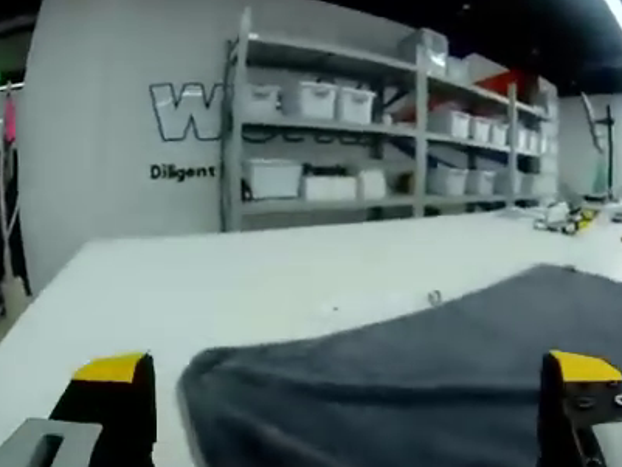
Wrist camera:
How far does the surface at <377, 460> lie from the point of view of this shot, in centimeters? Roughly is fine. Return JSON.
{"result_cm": 18}
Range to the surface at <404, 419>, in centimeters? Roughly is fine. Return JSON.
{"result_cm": 22}
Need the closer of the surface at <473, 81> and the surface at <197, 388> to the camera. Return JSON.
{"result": "surface at <197, 388>"}
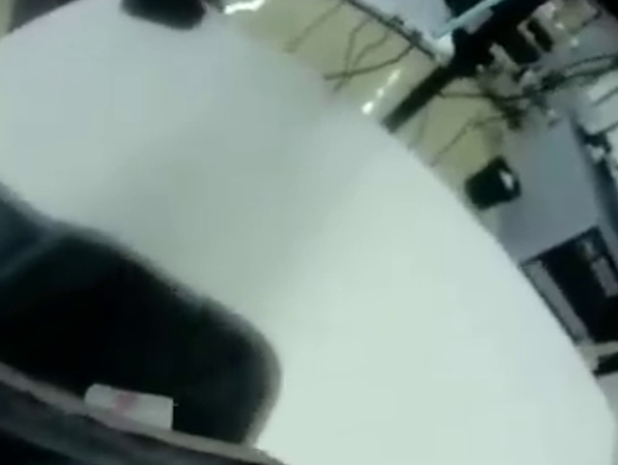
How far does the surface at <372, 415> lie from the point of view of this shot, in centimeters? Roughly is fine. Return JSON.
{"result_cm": 27}
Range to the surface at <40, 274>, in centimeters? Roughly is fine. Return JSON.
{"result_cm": 18}
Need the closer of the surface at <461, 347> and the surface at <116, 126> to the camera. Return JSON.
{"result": "surface at <116, 126>"}
